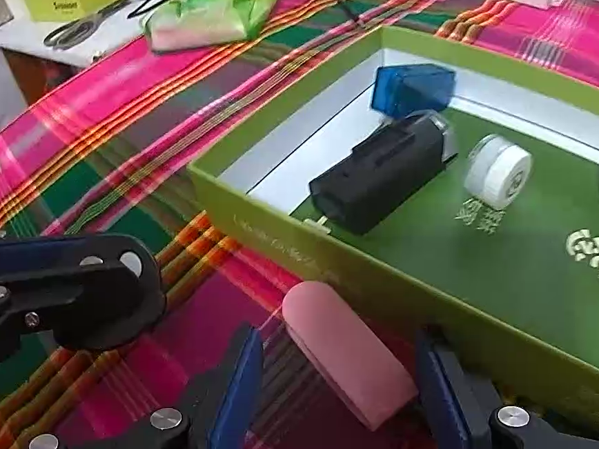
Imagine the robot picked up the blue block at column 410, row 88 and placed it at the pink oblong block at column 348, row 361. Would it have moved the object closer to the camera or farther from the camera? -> closer
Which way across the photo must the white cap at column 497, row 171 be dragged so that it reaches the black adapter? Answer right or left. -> left
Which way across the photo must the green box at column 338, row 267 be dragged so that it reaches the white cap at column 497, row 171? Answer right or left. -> right
